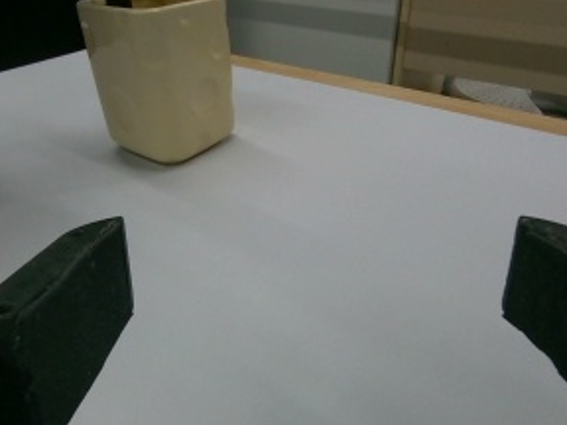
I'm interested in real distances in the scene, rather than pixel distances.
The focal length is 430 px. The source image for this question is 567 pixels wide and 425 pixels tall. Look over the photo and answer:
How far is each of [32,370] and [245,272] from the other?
0.536ft

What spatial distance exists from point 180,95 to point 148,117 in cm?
2.7

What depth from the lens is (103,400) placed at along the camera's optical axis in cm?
16.6

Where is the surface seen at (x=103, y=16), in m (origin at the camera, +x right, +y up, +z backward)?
(-0.114, 0.124, -0.268)

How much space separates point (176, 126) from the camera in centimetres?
30.1

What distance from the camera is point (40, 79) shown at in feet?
1.63

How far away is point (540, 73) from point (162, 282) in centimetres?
137.7

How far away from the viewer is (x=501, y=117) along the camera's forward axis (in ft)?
1.42

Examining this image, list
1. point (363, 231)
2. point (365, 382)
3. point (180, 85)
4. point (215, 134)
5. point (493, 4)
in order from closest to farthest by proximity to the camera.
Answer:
point (365, 382) < point (363, 231) < point (180, 85) < point (215, 134) < point (493, 4)

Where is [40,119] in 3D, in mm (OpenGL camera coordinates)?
(-229, 88, -398)

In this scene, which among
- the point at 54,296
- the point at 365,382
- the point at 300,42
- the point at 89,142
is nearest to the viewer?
the point at 54,296

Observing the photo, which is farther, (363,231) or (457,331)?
(363,231)

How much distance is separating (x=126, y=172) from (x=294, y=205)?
0.13m

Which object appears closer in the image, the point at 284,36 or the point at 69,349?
the point at 69,349

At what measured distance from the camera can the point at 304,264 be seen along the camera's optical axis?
0.752ft

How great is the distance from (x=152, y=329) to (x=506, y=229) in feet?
0.67

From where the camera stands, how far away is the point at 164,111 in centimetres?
29.2

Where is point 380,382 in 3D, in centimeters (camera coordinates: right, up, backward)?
(3.9, -6.8, -17.1)

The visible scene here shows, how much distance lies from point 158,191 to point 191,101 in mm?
68

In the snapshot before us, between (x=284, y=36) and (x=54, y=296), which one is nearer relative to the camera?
(x=54, y=296)

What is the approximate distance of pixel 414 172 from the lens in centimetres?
30.7

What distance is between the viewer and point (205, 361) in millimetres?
181

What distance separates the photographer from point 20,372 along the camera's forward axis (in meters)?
0.06
